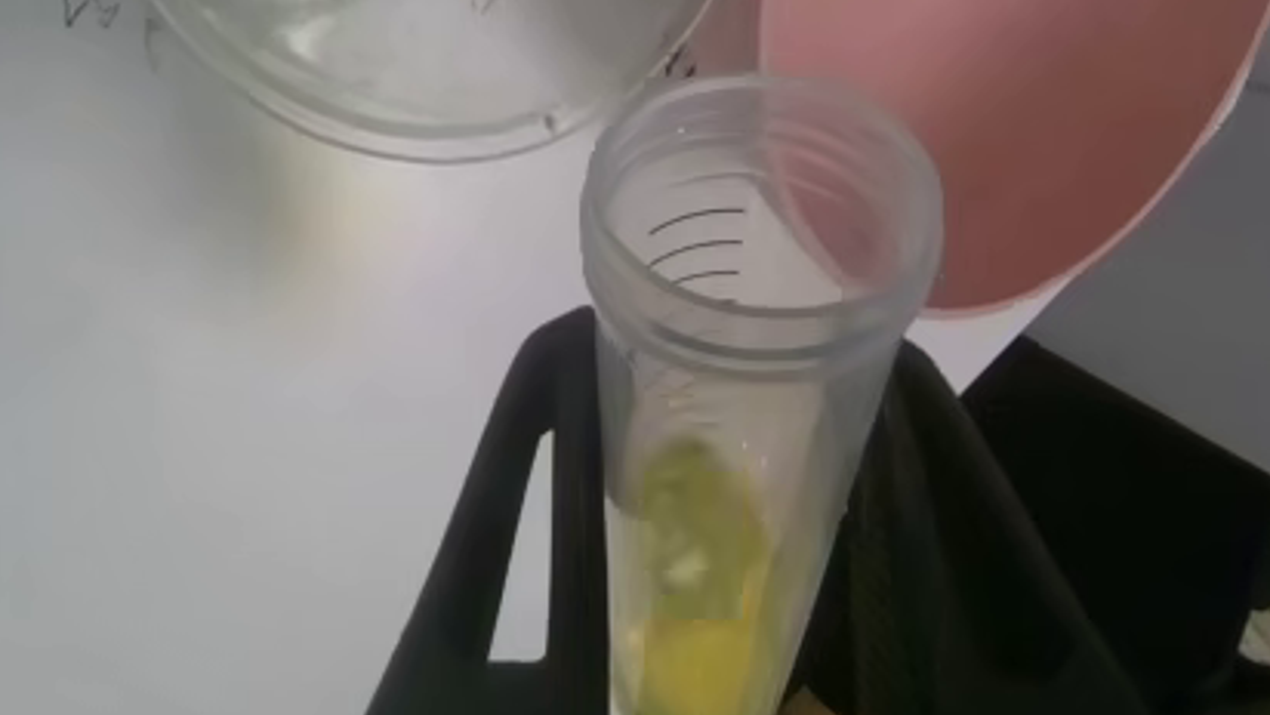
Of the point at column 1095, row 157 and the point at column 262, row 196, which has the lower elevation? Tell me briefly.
The one that's lower is the point at column 262, row 196.
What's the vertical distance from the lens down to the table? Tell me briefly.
The camera is 0.221 m above the table.
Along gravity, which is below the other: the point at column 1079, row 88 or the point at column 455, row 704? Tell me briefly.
The one that's lower is the point at column 1079, row 88.
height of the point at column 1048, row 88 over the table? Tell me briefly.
Relative to the table, the height of the point at column 1048, row 88 is 0.039 m.
